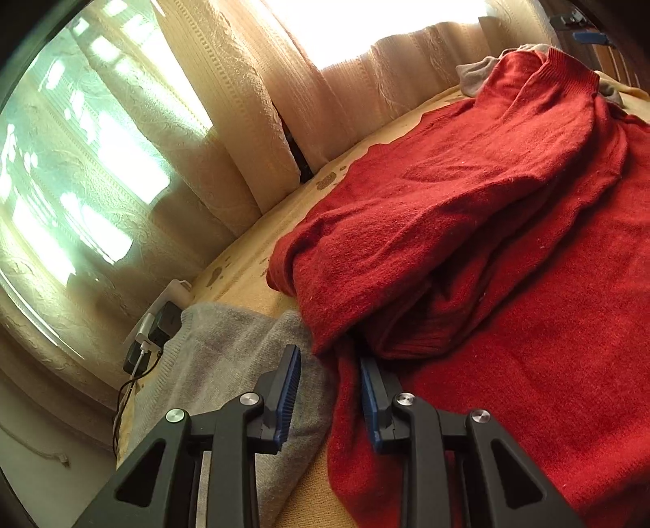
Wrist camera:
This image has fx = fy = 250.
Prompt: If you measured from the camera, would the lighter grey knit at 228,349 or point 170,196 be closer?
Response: The lighter grey knit at 228,349

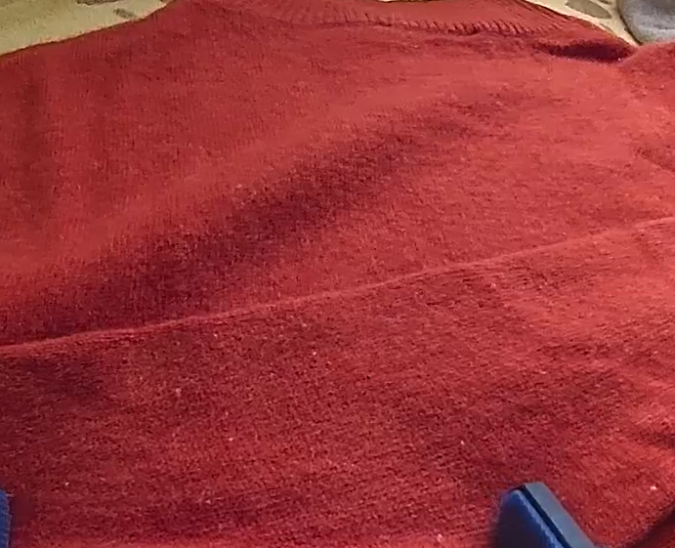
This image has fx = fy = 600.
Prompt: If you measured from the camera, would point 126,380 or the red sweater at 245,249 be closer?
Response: Point 126,380

